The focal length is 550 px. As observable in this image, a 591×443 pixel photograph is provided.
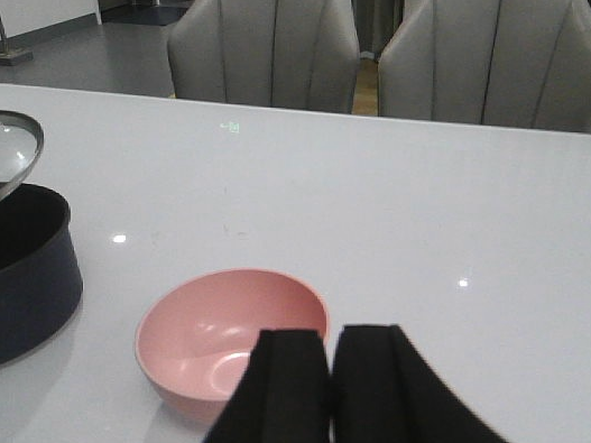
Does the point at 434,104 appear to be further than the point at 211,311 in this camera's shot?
Yes

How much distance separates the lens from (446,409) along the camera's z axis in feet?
0.268

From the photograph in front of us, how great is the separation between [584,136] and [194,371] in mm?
683

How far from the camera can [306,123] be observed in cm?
88.3

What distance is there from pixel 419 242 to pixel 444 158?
222mm

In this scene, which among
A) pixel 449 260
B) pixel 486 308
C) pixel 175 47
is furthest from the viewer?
pixel 175 47

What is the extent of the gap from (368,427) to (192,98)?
4.581ft

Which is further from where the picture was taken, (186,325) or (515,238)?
(515,238)

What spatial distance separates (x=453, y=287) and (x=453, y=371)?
0.352 ft

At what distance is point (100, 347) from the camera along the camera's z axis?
0.463m

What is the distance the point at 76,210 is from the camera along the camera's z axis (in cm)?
66.3

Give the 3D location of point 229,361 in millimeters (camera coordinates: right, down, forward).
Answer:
(-51, 108, 429)

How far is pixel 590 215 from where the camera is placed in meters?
0.621

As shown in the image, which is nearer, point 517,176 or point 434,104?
point 517,176

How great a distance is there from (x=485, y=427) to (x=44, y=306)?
439 mm

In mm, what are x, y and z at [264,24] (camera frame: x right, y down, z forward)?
(-78, -493, 1385)

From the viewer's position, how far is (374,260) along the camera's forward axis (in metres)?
0.557

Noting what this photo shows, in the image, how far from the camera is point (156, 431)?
0.391m

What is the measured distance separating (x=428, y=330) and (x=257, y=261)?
18.6 cm

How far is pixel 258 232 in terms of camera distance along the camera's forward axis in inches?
23.96

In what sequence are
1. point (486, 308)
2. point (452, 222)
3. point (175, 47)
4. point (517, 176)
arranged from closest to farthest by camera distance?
point (486, 308) < point (452, 222) < point (517, 176) < point (175, 47)

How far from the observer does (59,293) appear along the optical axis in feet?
1.533

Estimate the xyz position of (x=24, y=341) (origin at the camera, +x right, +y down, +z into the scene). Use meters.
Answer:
(-0.213, 0.094, 0.448)
